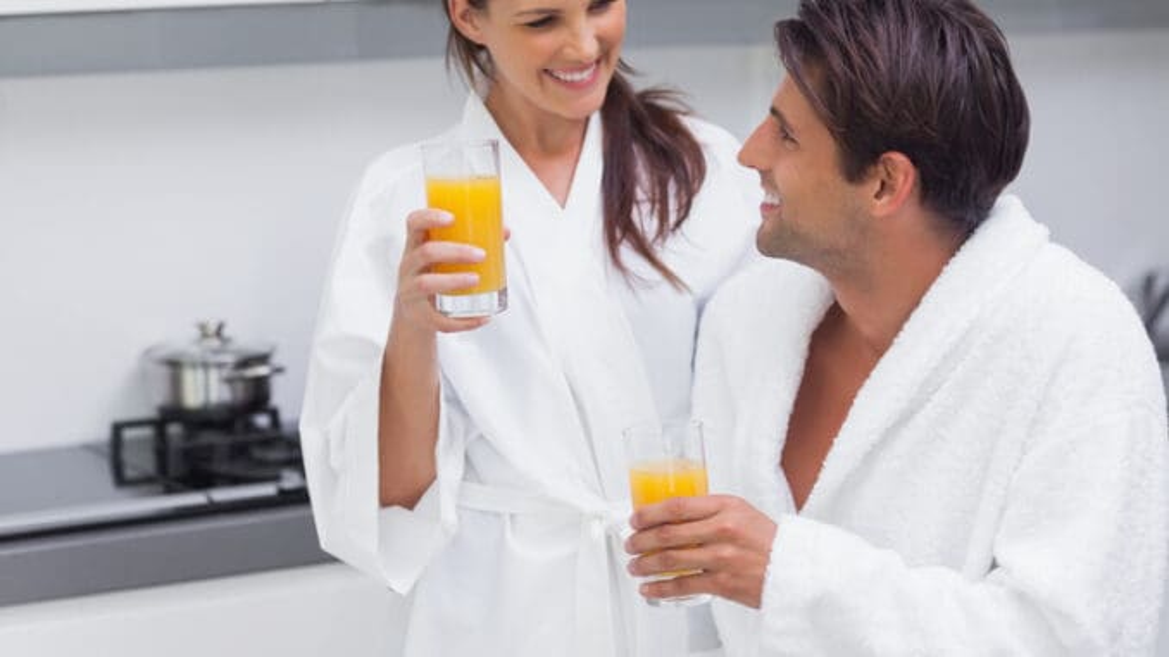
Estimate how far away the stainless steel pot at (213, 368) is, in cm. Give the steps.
Opposite edges: (152, 368), (283, 368)
Real span: about 20.6 cm
Apparent span = 283 - 152 = 131 px
Focal length: about 1980 px
Distance from the camera = focal length * real span / apparent span = 1980 * 20.6 / 131 = 311.4 cm
